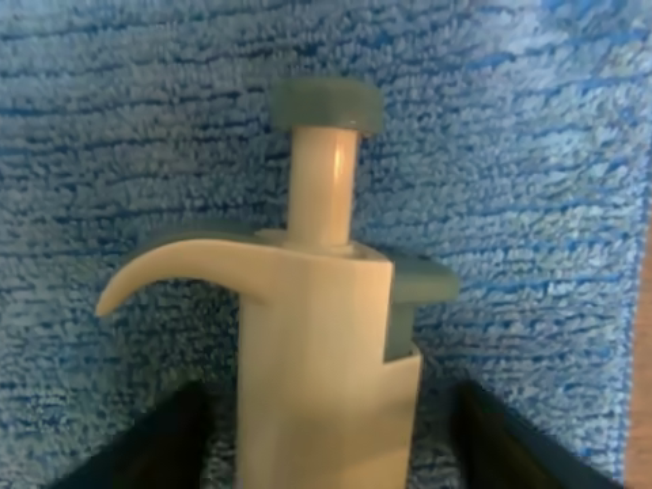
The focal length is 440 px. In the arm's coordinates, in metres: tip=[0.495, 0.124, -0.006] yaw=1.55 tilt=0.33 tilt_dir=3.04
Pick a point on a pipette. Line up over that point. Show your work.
Pipette: pixel (323, 367)
Spot straight below the gripper: (321, 409)
Error right in the picture ≈ 0.001 m
Error up in the picture ≈ 0.021 m
Picture right, in the arm's axes = (cos(yaw), sin(yaw)) = (cos(1.55), sin(1.55)) = (0.021, 1.000)
Picture up, in the arm's axes = (-sin(yaw), cos(yaw)) = (-1.000, 0.021)
Move = error right × picture right + error up × picture up = 0.001 × (0.021, 1.000) + 0.021 × (-1.000, 0.021) = (-0.021, 0.001) m
Target = tip + move = (0.495, 0.124) + (-0.021, 0.001) = (0.474, 0.125) m
Distance to move = √((-0.021)² + 0.001²) = 0.021 m
Lined up already (within 0.02 m)? 0.021 ≥ 0.02, so no
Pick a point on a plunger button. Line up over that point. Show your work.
Plunger button: pixel (326, 105)
Spot straight below the gripper: (321, 409)
Error right in the picture ≈ 0.001 m
Error up in the picture ≈ 0.060 m
Picture right, in the arm's axes = (cos(yaw), sin(yaw)) = (cos(1.55), sin(1.55)) = (0.021, 1.000)
Picture up, in the arm's axes = (-sin(yaw), cos(yaw)) = (-1.000, 0.021)
Move = error right × picture right + error up × picture up = 0.001 × (0.021, 1.000) + 0.060 × (-1.000, 0.021) = (-0.060, 0.002) m
Target = tip + move = (0.495, 0.124) + (-0.060, 0.002) = (0.435, 0.126) m
Distance to move = √((-0.060)² + 0.002²) = 0.060 m
Lined up already (within 0.02 m)? 0.060 ≥ 0.02, so no
